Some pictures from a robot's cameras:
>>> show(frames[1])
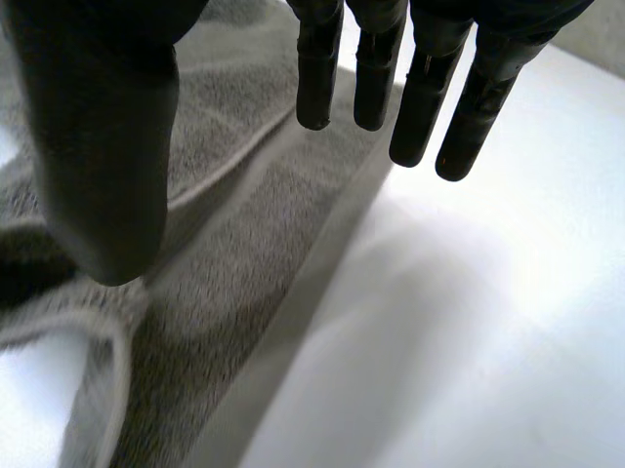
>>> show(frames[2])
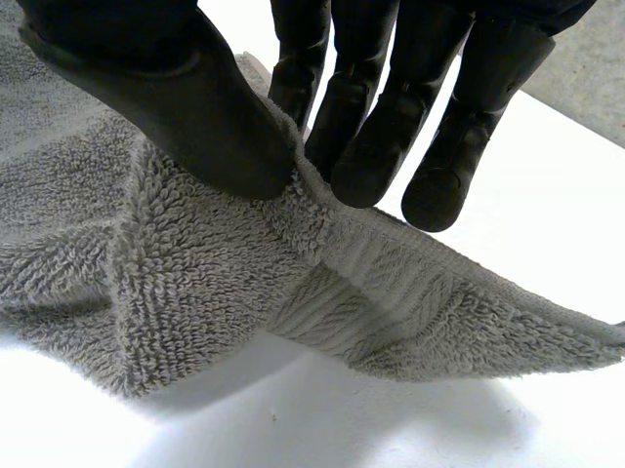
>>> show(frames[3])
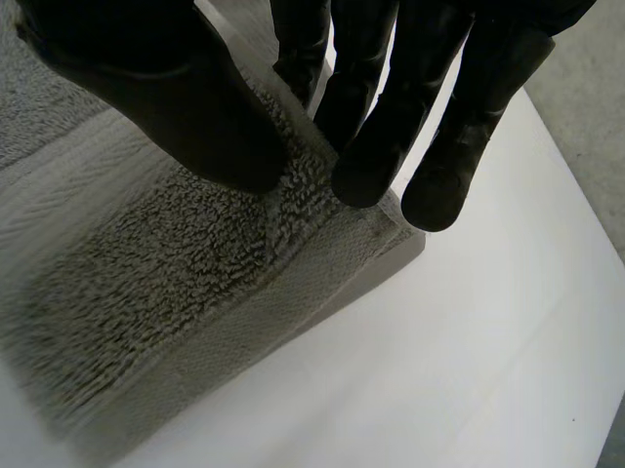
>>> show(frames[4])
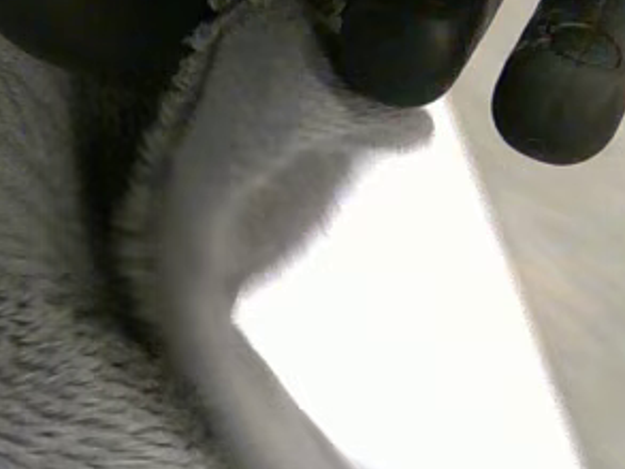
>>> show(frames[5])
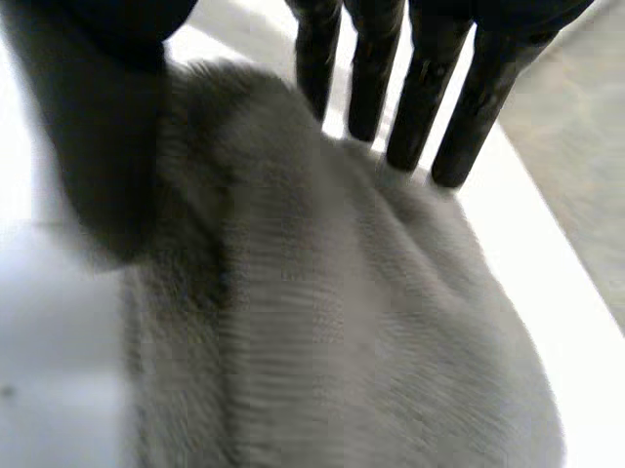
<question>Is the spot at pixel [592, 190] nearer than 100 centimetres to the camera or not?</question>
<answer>Yes.</answer>
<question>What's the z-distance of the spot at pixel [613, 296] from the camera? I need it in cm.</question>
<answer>56.0 centimetres.</answer>
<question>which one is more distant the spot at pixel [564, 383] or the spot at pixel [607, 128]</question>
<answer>The spot at pixel [607, 128].</answer>
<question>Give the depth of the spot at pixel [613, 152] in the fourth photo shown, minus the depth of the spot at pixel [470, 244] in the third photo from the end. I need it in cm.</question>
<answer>31.5 centimetres.</answer>
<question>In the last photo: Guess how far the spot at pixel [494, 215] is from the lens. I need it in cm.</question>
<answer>49.2 centimetres.</answer>
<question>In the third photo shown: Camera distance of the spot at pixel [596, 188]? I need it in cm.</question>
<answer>55.4 centimetres.</answer>
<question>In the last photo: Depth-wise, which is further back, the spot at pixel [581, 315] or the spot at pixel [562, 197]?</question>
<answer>The spot at pixel [562, 197].</answer>
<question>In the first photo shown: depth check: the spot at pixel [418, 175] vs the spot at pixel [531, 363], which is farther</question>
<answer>The spot at pixel [418, 175].</answer>
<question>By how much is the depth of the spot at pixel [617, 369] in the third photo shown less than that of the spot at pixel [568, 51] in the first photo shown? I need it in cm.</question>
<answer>17.3 centimetres.</answer>
